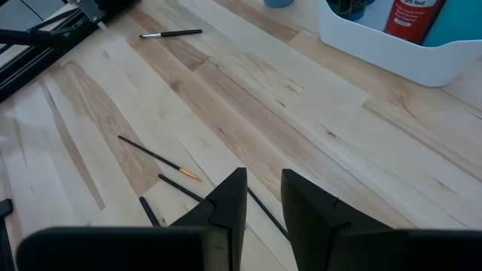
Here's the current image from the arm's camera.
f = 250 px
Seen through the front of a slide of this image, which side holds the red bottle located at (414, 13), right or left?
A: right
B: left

A

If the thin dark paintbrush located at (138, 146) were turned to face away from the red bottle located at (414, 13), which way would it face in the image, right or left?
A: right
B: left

B

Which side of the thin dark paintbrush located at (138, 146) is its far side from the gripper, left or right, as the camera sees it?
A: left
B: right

A

